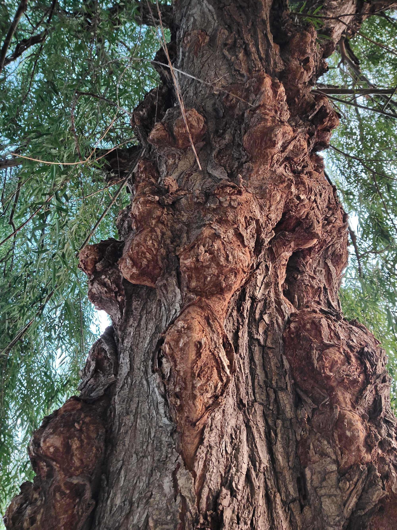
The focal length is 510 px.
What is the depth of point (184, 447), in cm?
117.3
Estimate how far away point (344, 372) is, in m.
1.36
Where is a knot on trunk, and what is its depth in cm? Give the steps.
Position in the image: (195, 370)
Edges: (189, 467), (200, 299)
Size in pixels = √((200 - 189)² + (467 - 299)²) = 168 px
Real size ≈ 40.0 cm
Distance = focal length × real size / size in pixels = 510 × 40.0 / 168 = 121.4 cm
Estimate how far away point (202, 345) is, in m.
1.21
